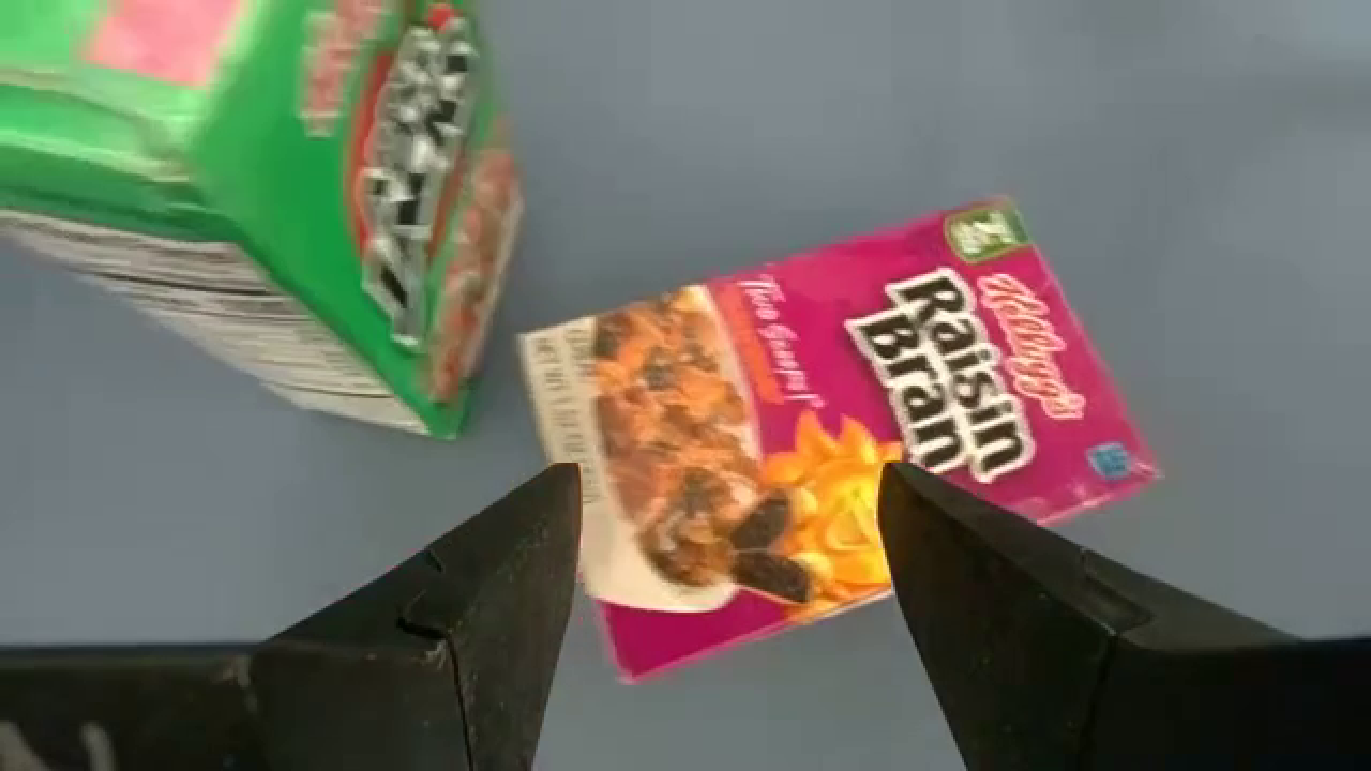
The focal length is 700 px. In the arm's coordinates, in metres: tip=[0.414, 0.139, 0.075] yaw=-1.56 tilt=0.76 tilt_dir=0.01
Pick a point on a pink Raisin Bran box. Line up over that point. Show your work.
Pink Raisin Bran box: pixel (735, 395)
Spot straight below the gripper: (736, 536)
Gap right in the image ≈ 0.001 m
Gap up in the image ≈ 0.028 m
Image right, in the arm's axes = (cos(yaw), sin(yaw)) = (cos(-1.56), sin(-1.56)) = (0.011, -1.000)
Image up, in the arm's axes = (-sin(yaw), cos(yaw)) = (1.000, 0.011)
Move = gap right × image right + gap up × image up = 0.001 × (0.011, -1.000) + 0.028 × (1.000, 0.011) = (0.028, -0.001) m
Target = tip + move = (0.414, 0.139) + (0.028, -0.001) = (0.442, 0.138) m
Length of the move = √(0.028² + (-0.001)²) = 0.028 m
Already lined up (within 0.02 m)? 0.028 ≥ 0.02, so no
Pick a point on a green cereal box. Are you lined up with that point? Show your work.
Green cereal box: pixel (260, 172)
Spot straight below the gripper: (736, 536)
Gap right in the image ≈ -0.058 m
Gap up in the image ≈ 0.028 m
Image right, in the arm's axes = (cos(yaw), sin(yaw)) = (cos(-1.56), sin(-1.56)) = (0.011, -1.000)
Image up, in the arm's axes = (-sin(yaw), cos(yaw)) = (1.000, 0.011)
Move = gap right × image right + gap up × image up = -0.058 × (0.011, -1.000) + 0.028 × (1.000, 0.011) = (0.027, 0.058) m
Target = tip + move = (0.414, 0.139) + (0.027, 0.058) = (0.441, 0.197) m
Length of the move = √(0.027² + 0.058²) = 0.064 m
Lined up (within 0.02 m)? 0.064 ≥ 0.02, so no
